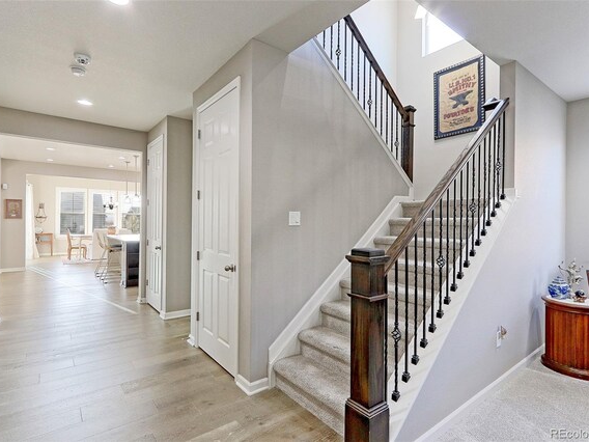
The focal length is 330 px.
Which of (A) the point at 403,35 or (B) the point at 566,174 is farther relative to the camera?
(A) the point at 403,35

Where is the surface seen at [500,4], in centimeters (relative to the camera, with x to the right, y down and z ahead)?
(129, -136, 212)

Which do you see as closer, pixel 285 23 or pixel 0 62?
pixel 285 23

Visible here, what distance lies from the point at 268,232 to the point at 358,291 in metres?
1.08

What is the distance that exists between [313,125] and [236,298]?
5.31 ft

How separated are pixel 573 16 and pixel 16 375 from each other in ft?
16.1

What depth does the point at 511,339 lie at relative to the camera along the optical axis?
282 cm

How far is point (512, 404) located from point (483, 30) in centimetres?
269

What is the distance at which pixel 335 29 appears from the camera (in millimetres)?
4005

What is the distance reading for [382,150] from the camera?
11.7 feet

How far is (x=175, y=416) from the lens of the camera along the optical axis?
7.17 ft

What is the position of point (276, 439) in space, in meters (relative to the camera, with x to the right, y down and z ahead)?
(-0.11, 1.31, 1.99)

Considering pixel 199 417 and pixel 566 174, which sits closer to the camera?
pixel 199 417

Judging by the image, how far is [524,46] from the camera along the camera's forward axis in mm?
2570

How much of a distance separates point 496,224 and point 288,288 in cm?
171

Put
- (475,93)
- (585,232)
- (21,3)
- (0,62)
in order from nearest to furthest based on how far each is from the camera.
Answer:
1. (21,3)
2. (0,62)
3. (585,232)
4. (475,93)

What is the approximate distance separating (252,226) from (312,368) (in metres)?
1.16

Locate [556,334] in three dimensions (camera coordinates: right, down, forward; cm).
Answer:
(231, 100, 299)

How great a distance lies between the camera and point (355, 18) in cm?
479

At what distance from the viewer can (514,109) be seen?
9.24 feet

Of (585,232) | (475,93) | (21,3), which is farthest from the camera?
(475,93)

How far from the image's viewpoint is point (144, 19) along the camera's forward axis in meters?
2.25

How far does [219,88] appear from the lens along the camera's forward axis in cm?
301
